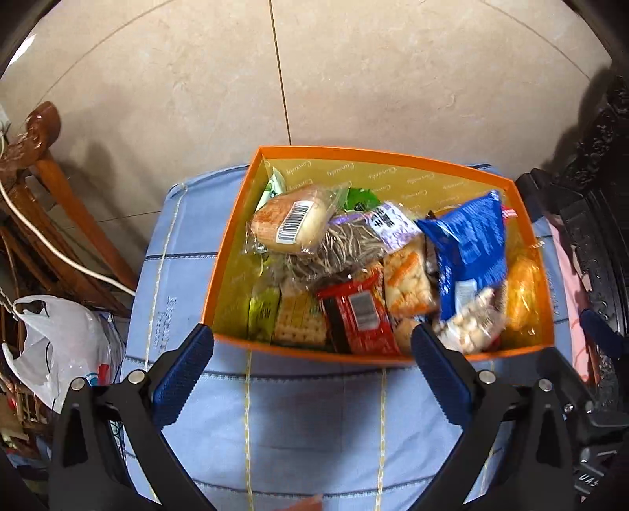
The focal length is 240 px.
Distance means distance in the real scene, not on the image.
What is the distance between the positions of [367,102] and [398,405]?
378mm

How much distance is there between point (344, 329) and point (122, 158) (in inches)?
18.49

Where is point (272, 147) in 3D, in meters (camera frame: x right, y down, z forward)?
(-0.046, -0.129, 0.256)

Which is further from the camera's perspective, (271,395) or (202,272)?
(202,272)

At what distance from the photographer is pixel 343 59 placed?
21.1 centimetres

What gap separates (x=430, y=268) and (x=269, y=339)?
16.1 centimetres

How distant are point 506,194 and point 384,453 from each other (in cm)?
36.1

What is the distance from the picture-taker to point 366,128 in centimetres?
30.4

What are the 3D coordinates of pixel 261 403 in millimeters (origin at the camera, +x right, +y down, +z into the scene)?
(-59, 165, 240)

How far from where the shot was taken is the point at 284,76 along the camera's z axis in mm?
233

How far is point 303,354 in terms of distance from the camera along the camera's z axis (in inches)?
6.39

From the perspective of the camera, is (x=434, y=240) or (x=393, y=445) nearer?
(x=434, y=240)

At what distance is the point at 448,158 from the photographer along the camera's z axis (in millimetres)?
336

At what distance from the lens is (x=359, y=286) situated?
0.629ft

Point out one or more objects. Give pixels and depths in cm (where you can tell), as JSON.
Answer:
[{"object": "light blue quilted cloth", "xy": [295, 425], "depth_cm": 22.7}, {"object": "orange box", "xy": [315, 350]}, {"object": "red packet", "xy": [360, 315], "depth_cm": 18.8}, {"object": "barcode label", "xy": [291, 224], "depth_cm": 19.2}]

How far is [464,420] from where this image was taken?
54mm

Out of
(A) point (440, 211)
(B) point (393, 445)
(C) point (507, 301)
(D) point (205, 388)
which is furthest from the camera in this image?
(A) point (440, 211)

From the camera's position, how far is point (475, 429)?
42 mm
